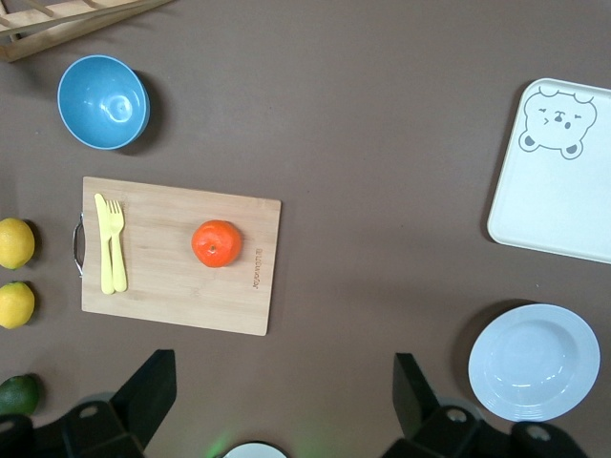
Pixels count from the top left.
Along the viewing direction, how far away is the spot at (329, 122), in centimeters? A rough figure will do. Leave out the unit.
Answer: 59
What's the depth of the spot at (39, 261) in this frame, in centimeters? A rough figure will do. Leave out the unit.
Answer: 64
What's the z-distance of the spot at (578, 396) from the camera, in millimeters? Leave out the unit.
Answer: 652
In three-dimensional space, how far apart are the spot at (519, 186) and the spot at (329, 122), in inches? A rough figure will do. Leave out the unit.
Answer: 13
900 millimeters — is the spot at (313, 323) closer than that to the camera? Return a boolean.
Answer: true
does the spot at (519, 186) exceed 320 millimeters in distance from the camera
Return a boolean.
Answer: true
